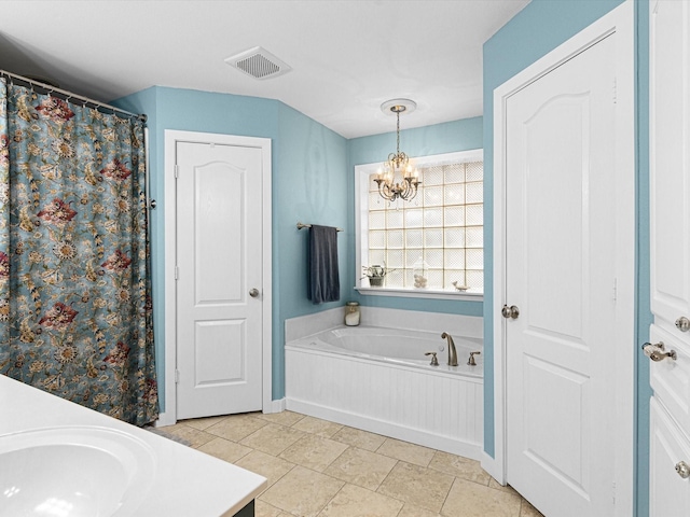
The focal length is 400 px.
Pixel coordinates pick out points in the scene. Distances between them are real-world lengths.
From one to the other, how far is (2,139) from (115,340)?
1.36 metres

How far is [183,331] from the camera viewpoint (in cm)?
290

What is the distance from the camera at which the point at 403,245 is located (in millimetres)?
4035

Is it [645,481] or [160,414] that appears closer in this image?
[645,481]

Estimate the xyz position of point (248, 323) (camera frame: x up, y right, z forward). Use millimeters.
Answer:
(-495, -732, 3023)

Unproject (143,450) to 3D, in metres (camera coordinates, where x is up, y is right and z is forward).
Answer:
(-0.39, -0.41, 0.81)

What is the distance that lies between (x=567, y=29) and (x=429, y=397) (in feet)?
6.84

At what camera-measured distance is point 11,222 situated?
223cm

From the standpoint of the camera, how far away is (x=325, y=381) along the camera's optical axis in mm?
2980

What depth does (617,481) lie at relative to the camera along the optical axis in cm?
147

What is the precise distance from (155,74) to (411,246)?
259 cm

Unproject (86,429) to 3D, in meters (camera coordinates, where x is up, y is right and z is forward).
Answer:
(-0.38, -0.58, 0.89)

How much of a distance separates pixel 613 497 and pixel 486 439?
0.78m

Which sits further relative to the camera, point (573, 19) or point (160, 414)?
point (160, 414)

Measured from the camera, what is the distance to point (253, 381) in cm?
305

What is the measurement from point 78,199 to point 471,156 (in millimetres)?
3001

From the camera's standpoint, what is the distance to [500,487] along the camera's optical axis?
2.09 metres

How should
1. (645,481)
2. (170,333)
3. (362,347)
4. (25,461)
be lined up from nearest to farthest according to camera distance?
(25,461), (645,481), (170,333), (362,347)

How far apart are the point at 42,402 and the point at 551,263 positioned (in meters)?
1.90

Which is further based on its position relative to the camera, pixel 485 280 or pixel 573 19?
pixel 485 280

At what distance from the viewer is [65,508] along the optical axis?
2.64 ft

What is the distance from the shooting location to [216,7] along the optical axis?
197 centimetres

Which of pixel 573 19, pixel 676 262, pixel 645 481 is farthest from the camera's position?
pixel 573 19
